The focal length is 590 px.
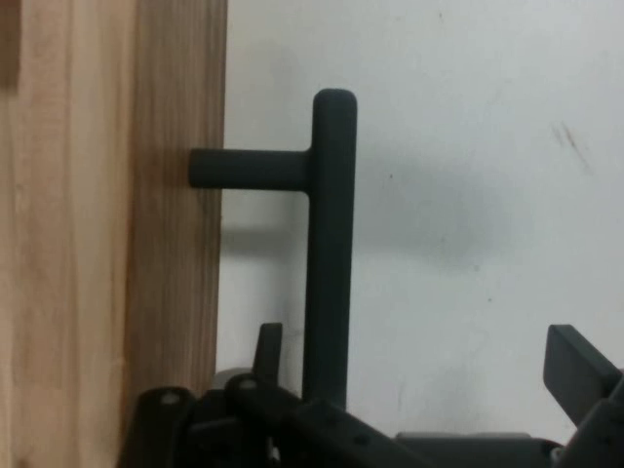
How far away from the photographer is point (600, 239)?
0.871 ft

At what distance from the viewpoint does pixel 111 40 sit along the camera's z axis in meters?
0.156

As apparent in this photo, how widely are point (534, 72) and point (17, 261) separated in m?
0.223

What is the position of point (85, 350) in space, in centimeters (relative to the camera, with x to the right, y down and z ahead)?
(-6.1, 3.2, 16.0)

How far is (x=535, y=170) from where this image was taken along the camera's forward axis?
0.875 ft

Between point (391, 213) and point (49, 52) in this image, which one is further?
point (391, 213)

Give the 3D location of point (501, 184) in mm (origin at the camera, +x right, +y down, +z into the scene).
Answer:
(85, -22, 268)

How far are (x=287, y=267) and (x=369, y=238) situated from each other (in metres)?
0.040

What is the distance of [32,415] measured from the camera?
0.162 meters

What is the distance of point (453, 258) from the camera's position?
269 millimetres

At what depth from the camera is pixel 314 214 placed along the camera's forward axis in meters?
0.197

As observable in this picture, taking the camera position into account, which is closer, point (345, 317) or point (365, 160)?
point (345, 317)

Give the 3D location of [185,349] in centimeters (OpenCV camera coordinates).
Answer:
(-4.7, 4.3, 21.9)

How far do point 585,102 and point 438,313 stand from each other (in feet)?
0.376

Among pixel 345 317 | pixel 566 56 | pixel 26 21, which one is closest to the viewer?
pixel 26 21

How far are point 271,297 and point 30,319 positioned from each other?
0.416 feet

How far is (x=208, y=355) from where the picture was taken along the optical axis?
25.8 cm

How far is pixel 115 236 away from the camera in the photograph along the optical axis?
0.518ft

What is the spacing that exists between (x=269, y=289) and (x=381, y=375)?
0.065 metres

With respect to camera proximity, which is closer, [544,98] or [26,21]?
[26,21]

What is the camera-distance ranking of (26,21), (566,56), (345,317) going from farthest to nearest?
(566,56)
(345,317)
(26,21)

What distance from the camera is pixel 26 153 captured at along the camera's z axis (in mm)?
158

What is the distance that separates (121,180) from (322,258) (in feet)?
0.233
